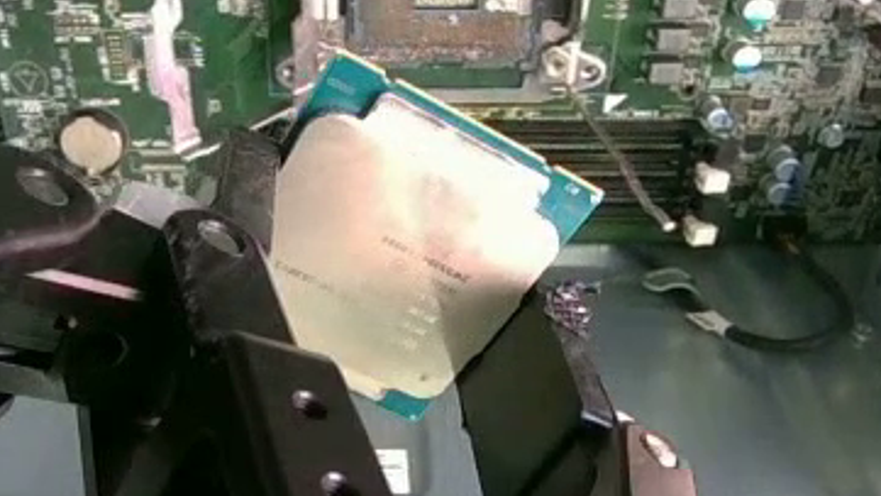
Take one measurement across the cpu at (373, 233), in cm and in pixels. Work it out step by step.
Real size ≈ 4.2 cm
Opposite edges: (276, 179), (513, 310)
Apparent size = √((513 − 276)² + (310 − 179)²) = 271 px
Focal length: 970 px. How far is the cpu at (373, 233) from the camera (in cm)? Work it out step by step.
Depth = focal length × real size / apparent size = 970 × 4.2 / 271 = 15.0 cm
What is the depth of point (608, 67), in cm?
30.1
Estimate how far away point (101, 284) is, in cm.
10.5
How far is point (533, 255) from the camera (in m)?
0.144
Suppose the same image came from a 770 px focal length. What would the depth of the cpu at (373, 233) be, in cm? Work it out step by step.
Depth = focal length × real size / apparent size = 770 × 4.2 / 271 = 11.9 cm
